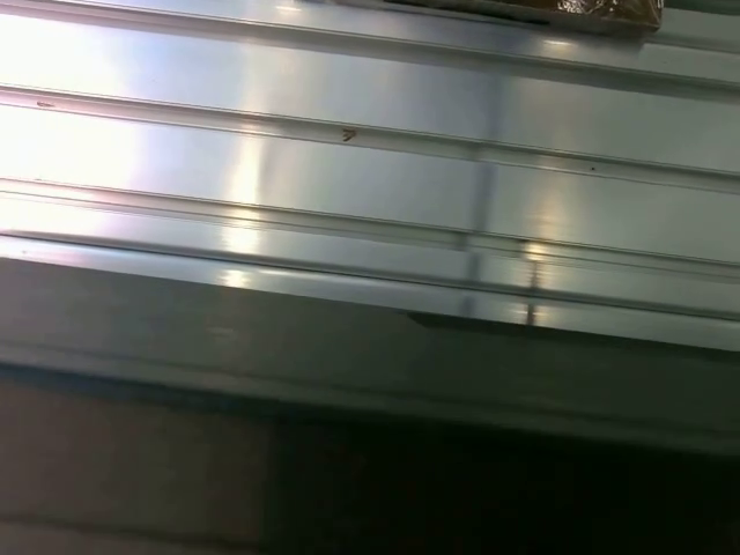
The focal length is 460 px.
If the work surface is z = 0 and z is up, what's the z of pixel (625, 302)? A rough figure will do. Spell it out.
Zero inches.

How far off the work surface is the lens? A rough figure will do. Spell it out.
Eight inches.

